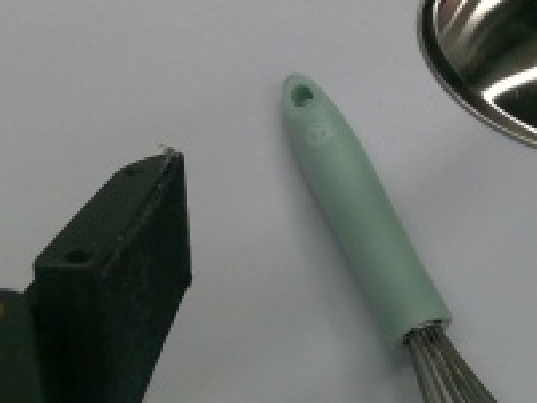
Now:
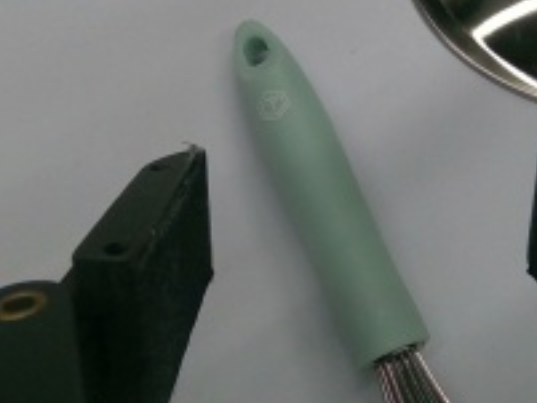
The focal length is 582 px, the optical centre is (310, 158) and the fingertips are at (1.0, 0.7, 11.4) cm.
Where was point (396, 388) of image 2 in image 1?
[429, 365]
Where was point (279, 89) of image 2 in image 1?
[323, 122]
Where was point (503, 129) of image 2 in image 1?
[511, 166]
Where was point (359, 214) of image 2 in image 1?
[390, 218]
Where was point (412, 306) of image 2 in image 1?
[435, 289]
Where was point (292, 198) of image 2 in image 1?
[332, 207]
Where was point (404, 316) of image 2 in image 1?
[428, 296]
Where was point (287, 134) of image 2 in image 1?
[328, 157]
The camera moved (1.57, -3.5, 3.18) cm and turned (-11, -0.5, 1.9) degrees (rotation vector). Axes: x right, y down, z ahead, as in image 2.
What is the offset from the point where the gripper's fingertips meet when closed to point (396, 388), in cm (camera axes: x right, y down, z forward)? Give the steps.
Match in image 1: (429, 365)
Lens distortion: small
Without the rotation = (429, 365) rotated by (11, 0.5, -1.9) degrees = (433, 242)
Parallax in y = 242 − 388 = -146 px
Pixels from centre = 242 − 158 = 84 px
Depth = (focal length × move down − pixels from centre × move ahead) ÷ parallax = (582 × (-3.5) − 84 × 3.18) ÷ (-146) = (-2037 − 267.12) ÷ (-146) = -2304.12 ÷ (-146) = 15.8 cm
Right of the camera = (x − centre x) × depth ÷ focal length = (396 − 310) × 15.8 ÷ 582 = 2.3 cm
Down from the camera = (y − centre y) × depth ÷ focal length = (388 − 158) × 15.8 ÷ 582 = 6.2 cm
From the fingertips = (right, down, depth) − fingertips = (2.3, 6.2, 15.8) − (1.0, 0.7, 11.4) = (1.3, 5.5, 4.4) cm
Would closing now pinch that exact spot? no
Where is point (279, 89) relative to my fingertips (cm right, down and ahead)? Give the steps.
Match in image 1: (323, 122)
Lens distortion: small
Without the rotation = (323, 122) rotated by (11, 0.5, -1.9) degrees = (325, 7)
Parallax in y = 7 − 89 = -82 px
Pixels from centre = 7 − 158 = -151 px
Depth = (focal length × move down − pixels from centre × move ahead) ÷ parallax = (582 × (-3.5) − (-151) × 3.18) ÷ (-82) = (-2037 − (-480.18)) ÷ (-82) = -1556.82 ÷ (-82) = 19.0 cm
Right of the camera = (x − centre x) × depth ÷ focal length = (279 − 310) × 19.0 ÷ 582 = -1.0 cm
Down from the camera = (y − centre y) × depth ÷ focal length = (89 − 158) × 19.0 ÷ 582 = -2.3 cm
From the fingertips = (right, down, depth) − fingertips = (-1.0, -2.3, 19.0) − (1.0, 0.7, 11.4) = (-2.0, -3.0, 7.6) cm
Would closing now pinch that exact spot? no
